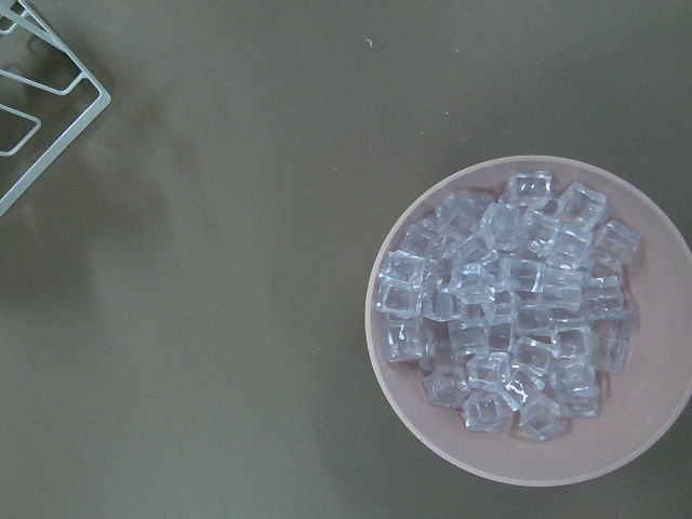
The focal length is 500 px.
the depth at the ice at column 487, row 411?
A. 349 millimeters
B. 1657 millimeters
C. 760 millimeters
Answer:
A.
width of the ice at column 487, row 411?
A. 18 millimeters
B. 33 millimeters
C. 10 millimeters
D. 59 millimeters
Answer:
B.
